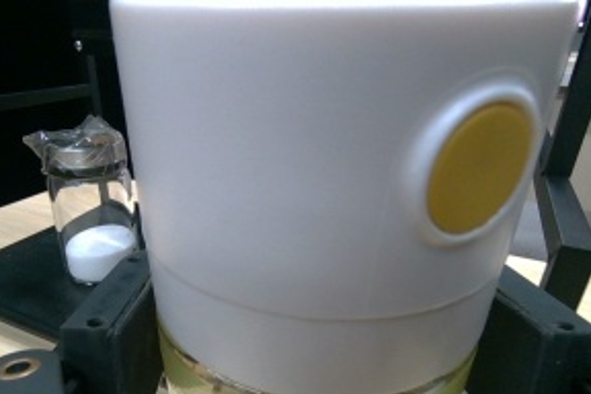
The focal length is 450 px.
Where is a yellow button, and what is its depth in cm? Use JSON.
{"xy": [483, 156], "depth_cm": 3.8}
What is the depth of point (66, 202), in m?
0.314
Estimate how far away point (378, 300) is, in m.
0.046
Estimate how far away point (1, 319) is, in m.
0.309
